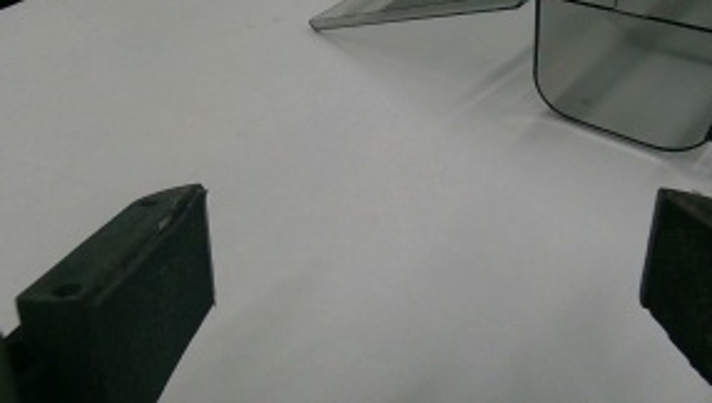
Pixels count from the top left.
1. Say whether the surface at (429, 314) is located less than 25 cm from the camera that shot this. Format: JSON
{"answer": true}
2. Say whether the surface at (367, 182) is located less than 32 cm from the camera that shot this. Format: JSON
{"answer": true}
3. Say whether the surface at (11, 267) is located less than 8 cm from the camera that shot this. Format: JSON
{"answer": false}
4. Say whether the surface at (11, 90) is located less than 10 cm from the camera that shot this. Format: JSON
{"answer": false}
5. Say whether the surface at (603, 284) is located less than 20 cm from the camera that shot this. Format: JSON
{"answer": true}
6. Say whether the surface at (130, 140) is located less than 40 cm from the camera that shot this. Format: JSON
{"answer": true}
